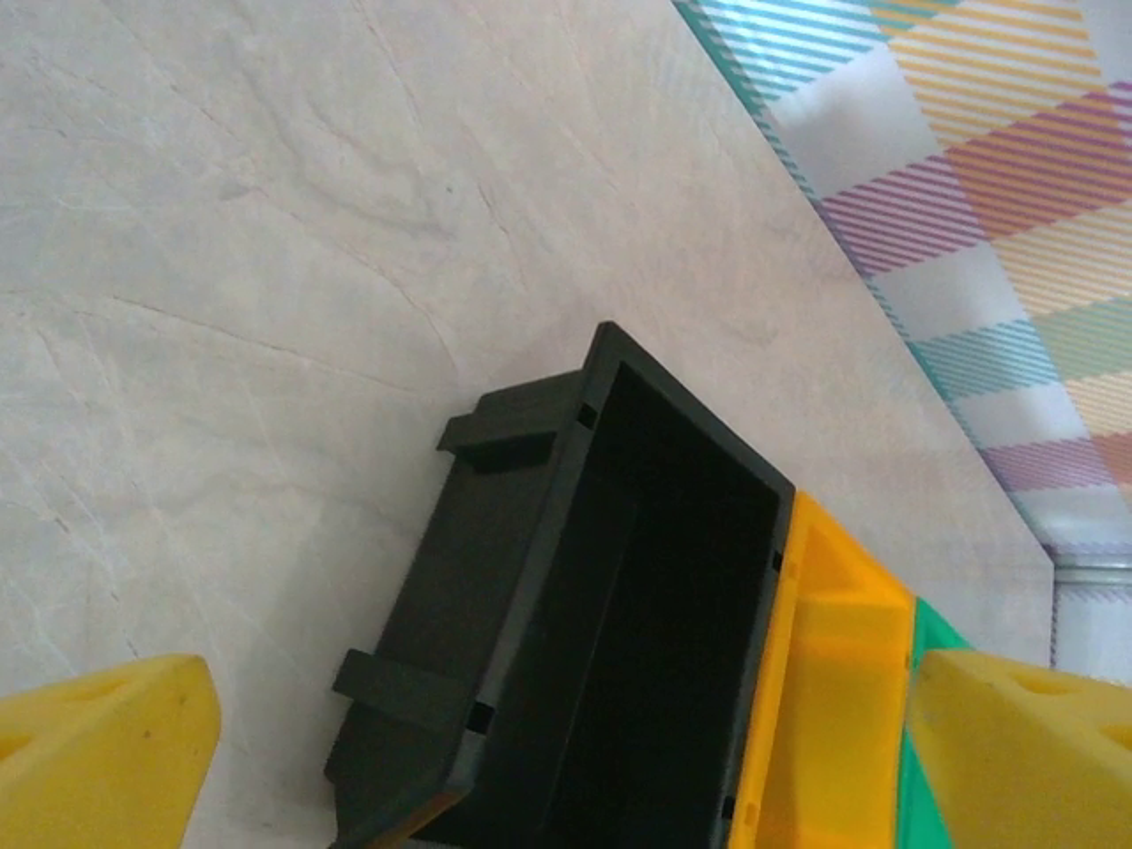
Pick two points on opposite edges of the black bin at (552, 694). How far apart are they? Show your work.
Actual span: about 13.2 cm
Opposite edges: (408, 573), (761, 642)
Span in pixels = sqrt((761 - 408)^2 + (642 - 573)^2) = 360 px
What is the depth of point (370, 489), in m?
0.246
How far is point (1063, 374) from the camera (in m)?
0.579
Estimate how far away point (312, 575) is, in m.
0.229
